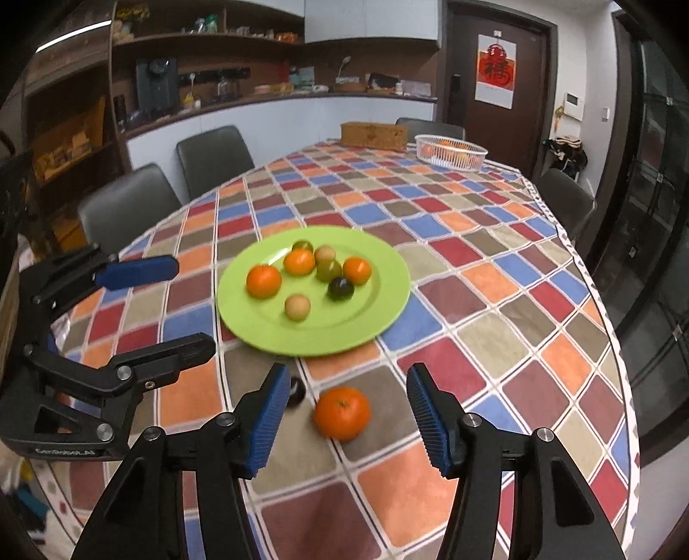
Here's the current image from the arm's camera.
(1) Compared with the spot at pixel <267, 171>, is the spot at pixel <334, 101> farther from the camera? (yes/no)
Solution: Yes.
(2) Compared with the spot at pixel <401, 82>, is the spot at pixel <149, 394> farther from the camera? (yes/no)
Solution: No.
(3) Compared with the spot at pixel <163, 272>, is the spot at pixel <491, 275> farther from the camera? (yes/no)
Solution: Yes.
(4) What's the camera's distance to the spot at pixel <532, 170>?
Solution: From where the picture was taken, the spot at pixel <532, 170> is about 1738 mm away.
